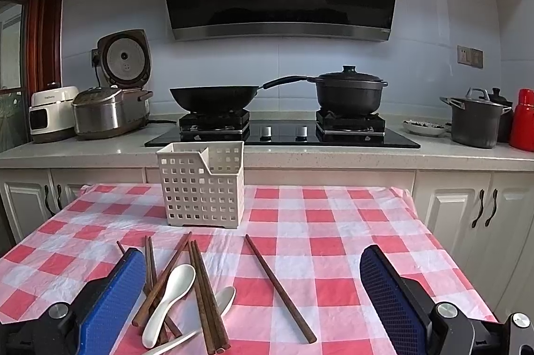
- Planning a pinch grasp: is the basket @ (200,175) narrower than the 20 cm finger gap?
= yes
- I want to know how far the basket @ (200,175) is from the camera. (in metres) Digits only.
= 0.500
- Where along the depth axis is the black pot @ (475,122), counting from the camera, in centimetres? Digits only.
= 73.3
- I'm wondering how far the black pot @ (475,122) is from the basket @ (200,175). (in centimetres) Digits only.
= 86.2
